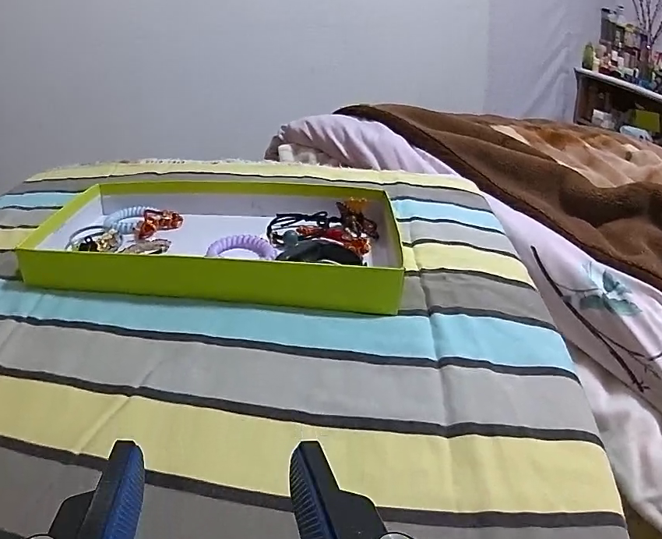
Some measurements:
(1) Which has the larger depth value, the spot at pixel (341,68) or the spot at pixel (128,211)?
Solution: the spot at pixel (341,68)
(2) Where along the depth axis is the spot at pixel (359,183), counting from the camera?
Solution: That's 0.546 meters.
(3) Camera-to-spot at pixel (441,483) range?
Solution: The spot at pixel (441,483) sits about 0.198 meters away.
